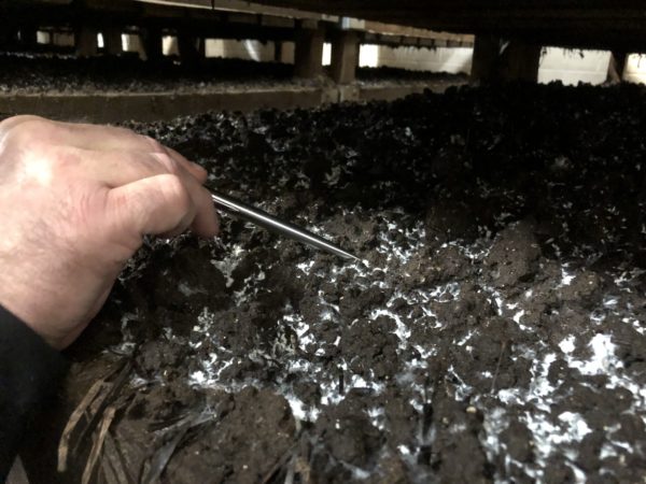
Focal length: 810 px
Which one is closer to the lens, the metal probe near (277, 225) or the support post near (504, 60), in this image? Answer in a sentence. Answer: The metal probe is nearer the lens.
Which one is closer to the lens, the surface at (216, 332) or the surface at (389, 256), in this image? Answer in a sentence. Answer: The surface at (216, 332) is nearer the lens.
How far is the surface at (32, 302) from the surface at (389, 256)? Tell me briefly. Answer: About 8.3 inches, straight-line.
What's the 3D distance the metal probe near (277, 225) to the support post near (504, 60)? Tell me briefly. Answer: ~28.6 inches
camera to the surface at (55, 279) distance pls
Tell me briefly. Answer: Looks like 15.2 inches.
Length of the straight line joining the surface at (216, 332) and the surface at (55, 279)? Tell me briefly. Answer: Roughly 3.5 inches in a straight line.
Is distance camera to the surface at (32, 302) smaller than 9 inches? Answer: no
